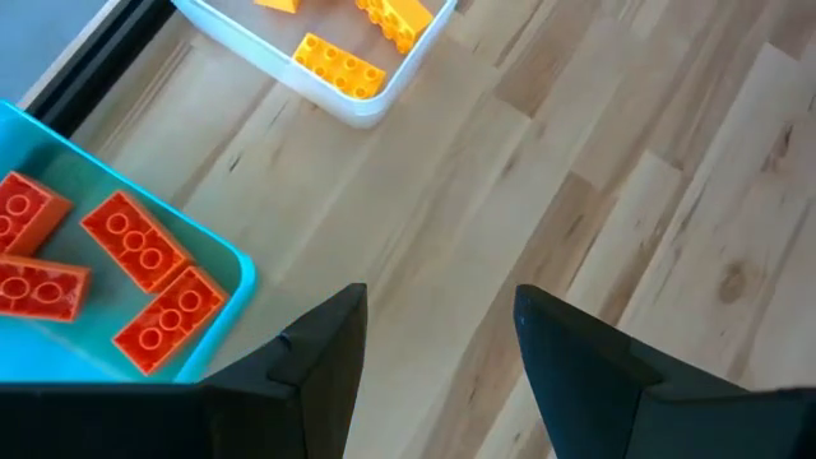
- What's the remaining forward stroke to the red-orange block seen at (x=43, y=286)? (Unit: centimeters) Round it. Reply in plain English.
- The gripper's remaining advance to be level with the red-orange block seen at (x=43, y=286) is 13 cm.
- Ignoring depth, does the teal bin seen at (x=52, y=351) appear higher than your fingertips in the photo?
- No.
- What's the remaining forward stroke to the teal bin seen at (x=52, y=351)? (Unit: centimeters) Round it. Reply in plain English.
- The gripper's remaining advance to be level with the teal bin seen at (x=52, y=351) is 13 cm.
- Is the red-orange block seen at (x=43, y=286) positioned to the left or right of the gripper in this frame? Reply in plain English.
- The lateral correction needed for the red-orange block seen at (x=43, y=286) is to the left.
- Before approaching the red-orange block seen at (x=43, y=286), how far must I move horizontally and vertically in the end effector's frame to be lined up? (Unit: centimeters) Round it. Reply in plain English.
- To center the red-orange block seen at (x=43, y=286) on the tool axis, the gripper moves 24 cm to the left and 6 cm down.
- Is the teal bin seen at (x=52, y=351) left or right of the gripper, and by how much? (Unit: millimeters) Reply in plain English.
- For the fingers to line up with the teal bin seen at (x=52, y=351), the hand should shift 246 mm to the left.
